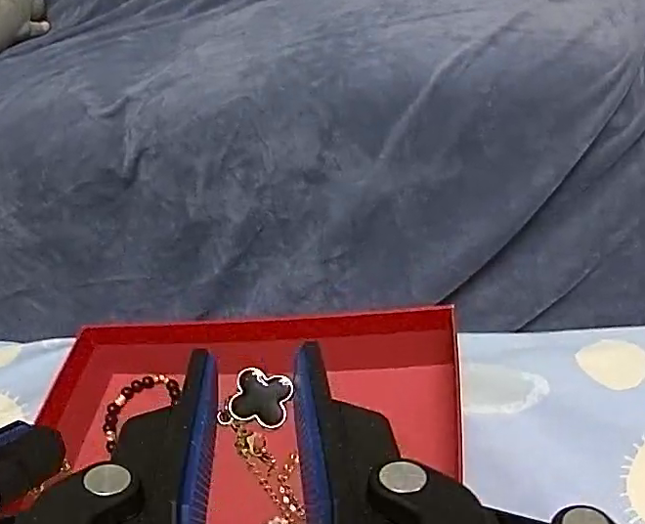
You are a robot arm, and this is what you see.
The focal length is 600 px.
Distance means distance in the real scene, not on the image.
measured distance the spot at (436, 192) to the spot at (166, 140) ... 36 centimetres
measured distance the spot at (26, 486) to the spot at (137, 404) ... 22 centimetres
measured distance the spot at (611, 358) to the spot at (164, 317) ... 73 centimetres
viewer distance to the spot at (137, 404) ... 38 centimetres
